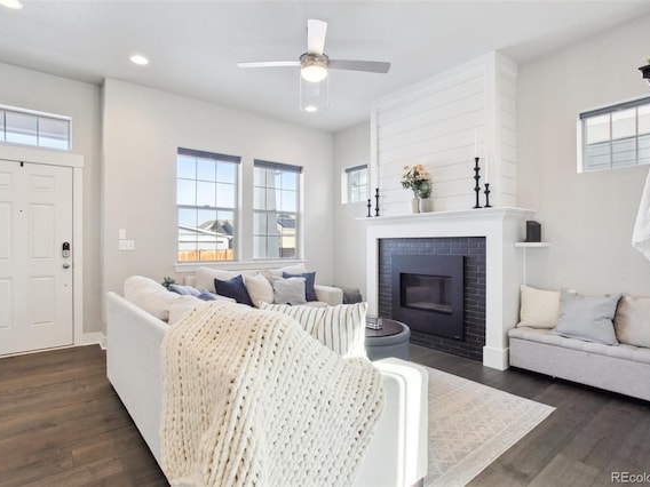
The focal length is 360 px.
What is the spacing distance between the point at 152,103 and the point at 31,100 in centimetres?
119

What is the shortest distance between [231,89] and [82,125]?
1.76 m

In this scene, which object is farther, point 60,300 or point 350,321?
point 60,300

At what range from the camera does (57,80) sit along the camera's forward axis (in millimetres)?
3927

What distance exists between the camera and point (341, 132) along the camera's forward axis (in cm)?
584

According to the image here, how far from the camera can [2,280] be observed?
362 centimetres

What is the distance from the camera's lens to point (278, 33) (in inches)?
123

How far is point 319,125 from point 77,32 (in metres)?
3.25

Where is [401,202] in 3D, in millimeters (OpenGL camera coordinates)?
(950, 508, -4466)

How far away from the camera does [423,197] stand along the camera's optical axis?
4047 mm

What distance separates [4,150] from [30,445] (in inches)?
121

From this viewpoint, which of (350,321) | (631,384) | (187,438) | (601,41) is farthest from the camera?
(601,41)

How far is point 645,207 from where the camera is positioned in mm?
2021

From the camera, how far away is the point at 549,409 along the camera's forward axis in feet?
8.28

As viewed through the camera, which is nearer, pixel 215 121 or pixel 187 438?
pixel 187 438

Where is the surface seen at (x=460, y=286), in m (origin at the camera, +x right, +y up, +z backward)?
(1.41, -0.45, -3.74)

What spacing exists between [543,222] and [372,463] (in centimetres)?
312

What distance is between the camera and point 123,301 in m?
2.48

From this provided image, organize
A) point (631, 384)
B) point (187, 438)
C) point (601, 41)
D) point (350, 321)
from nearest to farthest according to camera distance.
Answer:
1. point (187, 438)
2. point (350, 321)
3. point (631, 384)
4. point (601, 41)

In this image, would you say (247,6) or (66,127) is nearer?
(247,6)

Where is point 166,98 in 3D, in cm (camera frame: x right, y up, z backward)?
(-196, 178, -435)

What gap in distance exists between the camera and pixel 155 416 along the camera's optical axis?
1.78 m

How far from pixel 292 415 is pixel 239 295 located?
10.1 feet
